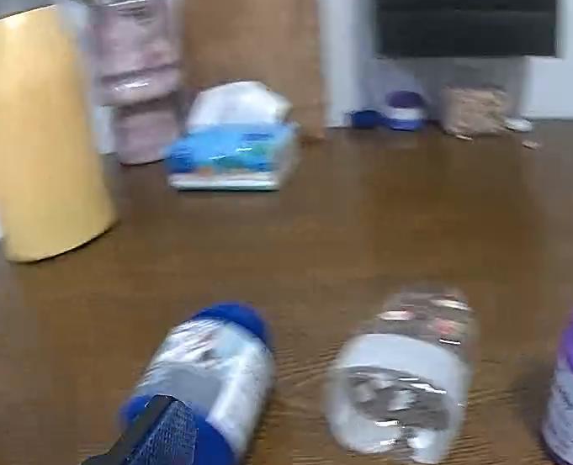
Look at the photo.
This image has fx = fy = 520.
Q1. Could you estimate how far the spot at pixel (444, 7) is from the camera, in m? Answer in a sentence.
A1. The scene depth at the spot at pixel (444, 7) is 0.592 m.

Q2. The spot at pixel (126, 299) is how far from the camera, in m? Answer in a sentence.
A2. The spot at pixel (126, 299) has a depth from the camera of 0.419 m.

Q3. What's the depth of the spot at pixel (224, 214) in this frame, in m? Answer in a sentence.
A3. From the lens, the spot at pixel (224, 214) is about 0.541 m away.

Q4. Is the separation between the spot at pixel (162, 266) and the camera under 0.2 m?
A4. No.

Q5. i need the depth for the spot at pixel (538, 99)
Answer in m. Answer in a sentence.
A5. In this image, the depth of the spot at pixel (538, 99) is roughly 0.751 m.

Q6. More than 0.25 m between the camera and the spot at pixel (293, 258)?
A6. Yes.

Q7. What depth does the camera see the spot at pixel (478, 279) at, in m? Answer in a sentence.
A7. The camera is separated from the spot at pixel (478, 279) by 0.381 m.

